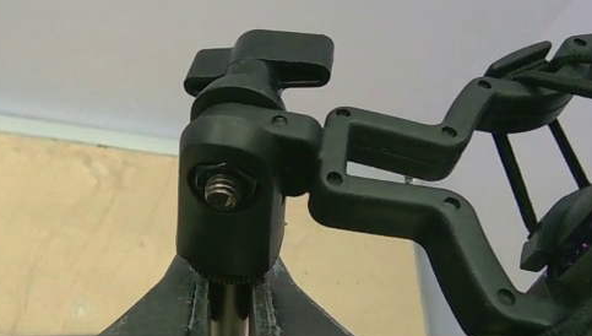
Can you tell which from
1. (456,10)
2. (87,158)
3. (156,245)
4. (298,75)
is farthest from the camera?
(87,158)

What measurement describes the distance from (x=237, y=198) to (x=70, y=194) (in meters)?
0.482

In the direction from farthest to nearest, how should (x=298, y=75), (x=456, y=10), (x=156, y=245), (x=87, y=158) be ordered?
(x=87, y=158) → (x=156, y=245) → (x=456, y=10) → (x=298, y=75)

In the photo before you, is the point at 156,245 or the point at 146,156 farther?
the point at 146,156

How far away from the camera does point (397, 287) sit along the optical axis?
0.565 meters

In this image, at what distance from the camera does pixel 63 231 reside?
495mm

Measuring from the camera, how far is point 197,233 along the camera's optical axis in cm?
9.5

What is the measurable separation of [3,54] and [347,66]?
33.8 centimetres

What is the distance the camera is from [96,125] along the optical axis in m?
0.571

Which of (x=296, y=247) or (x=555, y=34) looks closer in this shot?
(x=555, y=34)

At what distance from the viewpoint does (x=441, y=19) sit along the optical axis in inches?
19.10

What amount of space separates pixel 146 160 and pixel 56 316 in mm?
189

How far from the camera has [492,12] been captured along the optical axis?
0.481 metres

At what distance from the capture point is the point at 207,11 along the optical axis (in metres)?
0.467

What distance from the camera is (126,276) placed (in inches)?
19.21

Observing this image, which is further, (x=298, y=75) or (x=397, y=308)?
(x=397, y=308)

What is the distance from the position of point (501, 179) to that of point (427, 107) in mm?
108

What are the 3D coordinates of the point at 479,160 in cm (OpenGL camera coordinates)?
(18.4, 0.8, -56.4)

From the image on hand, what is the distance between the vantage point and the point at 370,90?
1.809 feet

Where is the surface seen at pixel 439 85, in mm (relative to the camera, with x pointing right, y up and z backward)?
(140, 82, -551)

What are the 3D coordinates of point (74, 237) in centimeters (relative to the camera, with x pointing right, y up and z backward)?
(-21.6, -6.7, -49.4)

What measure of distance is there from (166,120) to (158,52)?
0.317ft

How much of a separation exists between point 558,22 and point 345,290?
30.9 centimetres
